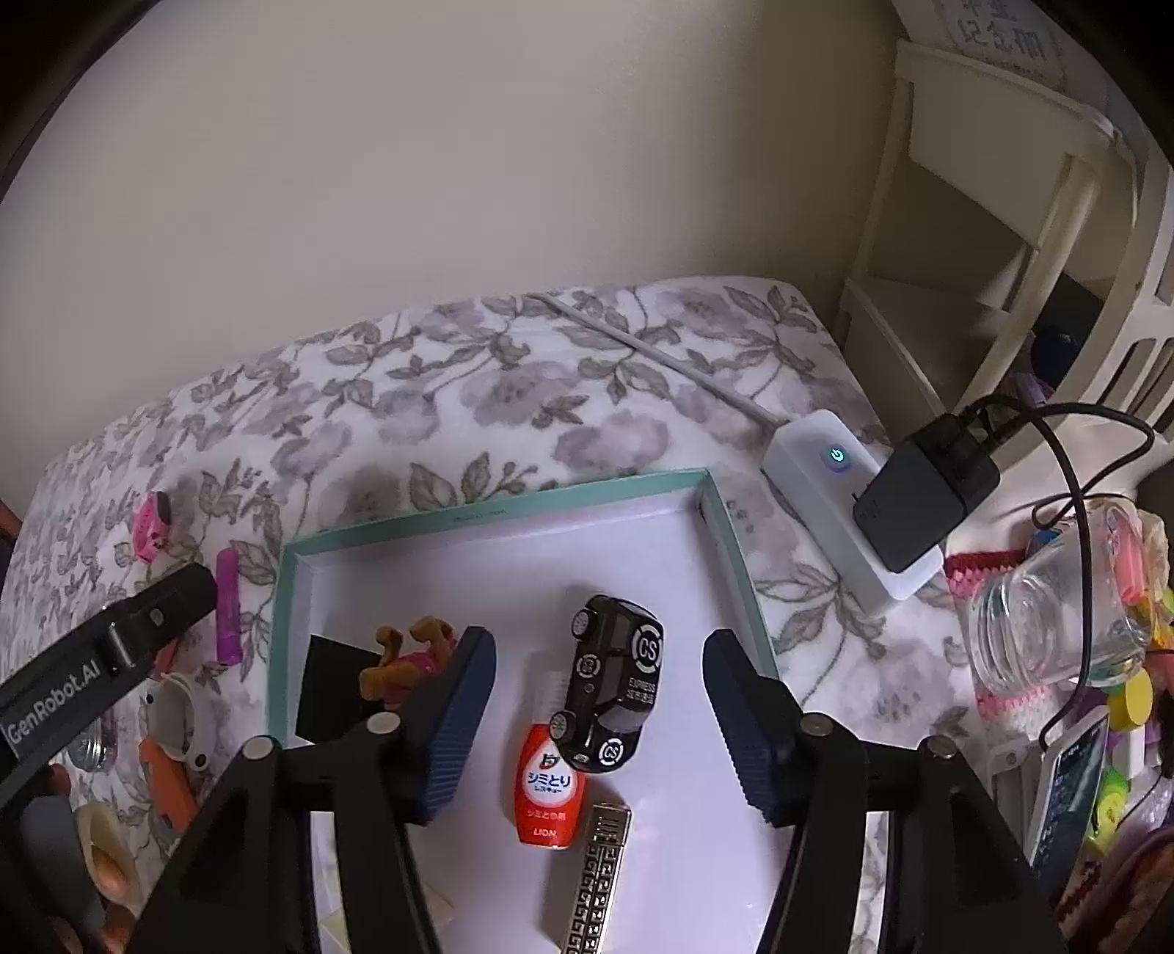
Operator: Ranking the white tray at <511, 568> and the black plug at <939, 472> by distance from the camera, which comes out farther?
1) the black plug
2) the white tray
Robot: 2)
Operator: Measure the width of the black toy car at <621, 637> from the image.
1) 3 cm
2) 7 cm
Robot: 1)
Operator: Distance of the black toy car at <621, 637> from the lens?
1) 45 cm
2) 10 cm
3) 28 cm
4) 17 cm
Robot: 4)
